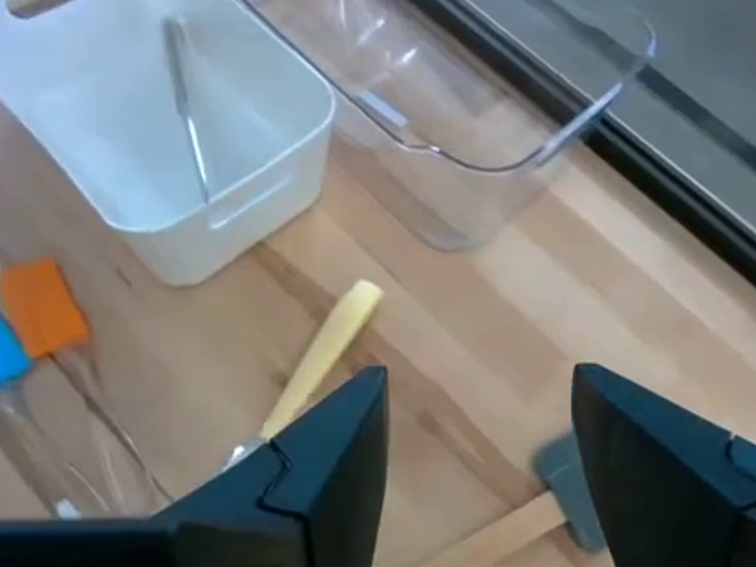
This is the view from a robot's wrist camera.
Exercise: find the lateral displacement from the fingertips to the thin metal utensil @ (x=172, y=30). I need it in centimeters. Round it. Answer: left: 20 centimeters
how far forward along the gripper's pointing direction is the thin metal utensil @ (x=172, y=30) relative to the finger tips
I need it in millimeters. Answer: 359 millimeters
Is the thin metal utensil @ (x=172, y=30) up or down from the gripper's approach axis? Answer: up
